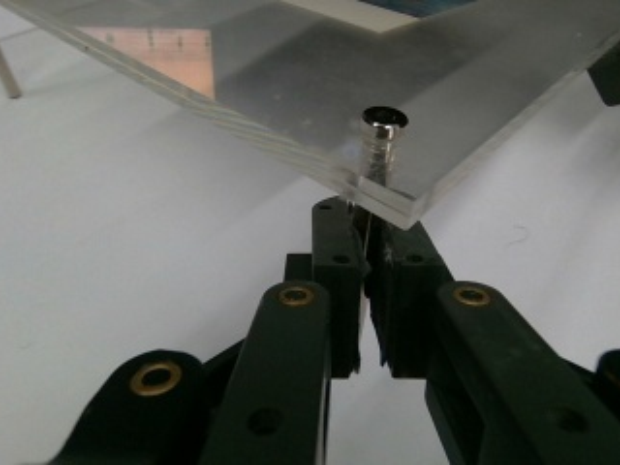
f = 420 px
From where this photo was taken, how far away is the spot at pixel <111, 109> (centimetres)? 22 centimeters
How far off is the spot at pixel <111, 109> from the spot at pixel <45, 281> (centimetres)? 10 centimeters
Compare the depth of the spot at pixel <595, 80> and the spot at pixel <167, 305>; which is closer to the camera? the spot at pixel <167, 305>
Give me the range from the camera to the spot at pixel <392, 260>. In centimetres, please. 8 centimeters
Find out if the spot at pixel <45, 281> is farther than 8 centimeters from the camera
Yes or no? yes
depth of the spot at pixel <24, 440>
In centimetres, please. 13 centimeters
